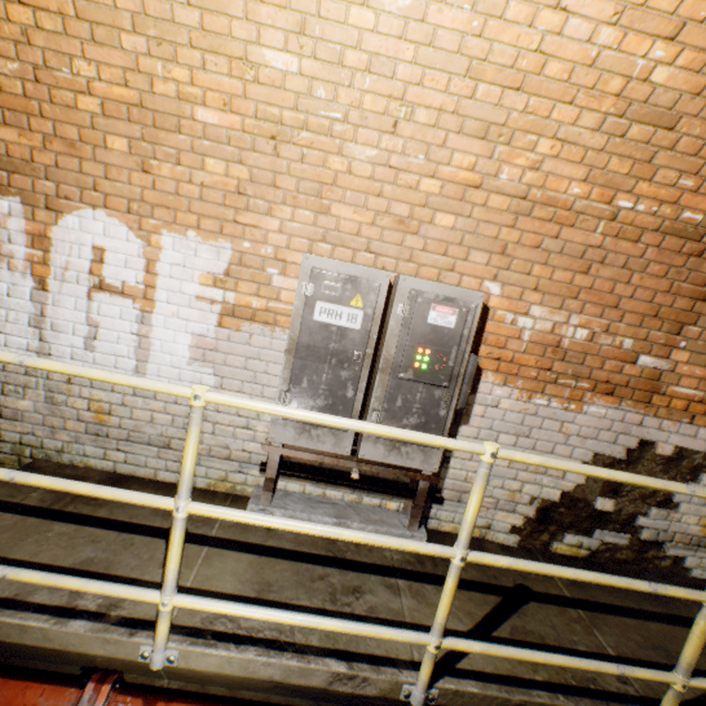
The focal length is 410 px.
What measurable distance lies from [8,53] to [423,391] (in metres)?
3.24

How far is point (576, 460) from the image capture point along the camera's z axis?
10.9ft

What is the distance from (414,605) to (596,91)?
3149 mm

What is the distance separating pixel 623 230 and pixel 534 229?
1.96 feet

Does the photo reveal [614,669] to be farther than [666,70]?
No

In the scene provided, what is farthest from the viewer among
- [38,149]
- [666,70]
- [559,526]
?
[559,526]

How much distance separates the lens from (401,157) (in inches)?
104

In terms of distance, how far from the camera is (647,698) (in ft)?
7.17

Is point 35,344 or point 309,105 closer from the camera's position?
point 309,105

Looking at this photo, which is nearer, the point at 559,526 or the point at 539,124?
the point at 539,124

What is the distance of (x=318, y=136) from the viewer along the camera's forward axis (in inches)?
102

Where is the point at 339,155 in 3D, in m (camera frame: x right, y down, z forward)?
(-0.09, -1.26, 2.66)

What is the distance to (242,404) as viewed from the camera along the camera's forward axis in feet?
5.53

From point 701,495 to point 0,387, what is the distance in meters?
4.35

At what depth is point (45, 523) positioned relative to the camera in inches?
98.0

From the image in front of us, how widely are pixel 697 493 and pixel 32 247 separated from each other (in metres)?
4.11

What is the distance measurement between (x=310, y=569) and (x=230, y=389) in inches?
54.2

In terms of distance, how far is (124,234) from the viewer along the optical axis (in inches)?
112

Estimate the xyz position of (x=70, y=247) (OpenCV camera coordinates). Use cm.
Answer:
(-196, -73, 286)

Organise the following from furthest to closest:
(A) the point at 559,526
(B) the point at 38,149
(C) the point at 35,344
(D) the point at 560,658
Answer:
1. (A) the point at 559,526
2. (C) the point at 35,344
3. (B) the point at 38,149
4. (D) the point at 560,658

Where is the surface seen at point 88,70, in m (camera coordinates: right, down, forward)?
(-1.57, -1.67, 2.46)

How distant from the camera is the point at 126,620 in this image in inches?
77.5

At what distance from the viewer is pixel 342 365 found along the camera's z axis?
279cm
